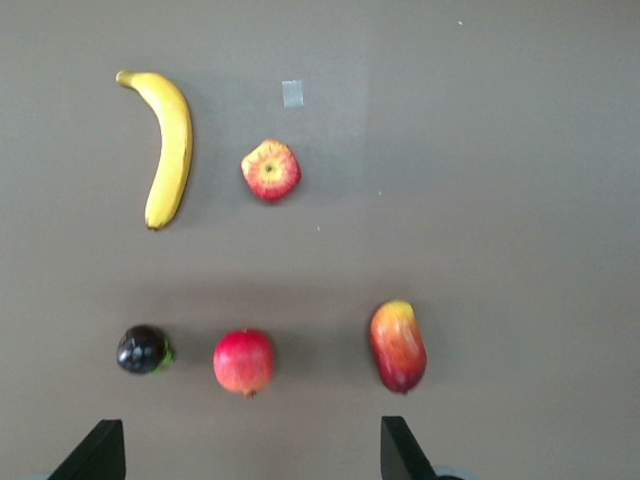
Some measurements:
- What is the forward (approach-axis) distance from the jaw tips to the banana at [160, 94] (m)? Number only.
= 0.360
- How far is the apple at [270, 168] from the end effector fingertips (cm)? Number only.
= 36.7
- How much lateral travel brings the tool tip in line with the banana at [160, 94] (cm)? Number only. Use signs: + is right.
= -13.2
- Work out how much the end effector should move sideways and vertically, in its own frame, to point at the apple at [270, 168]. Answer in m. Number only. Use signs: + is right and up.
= -0.004, 0.139
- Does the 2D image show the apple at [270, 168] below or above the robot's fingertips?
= above
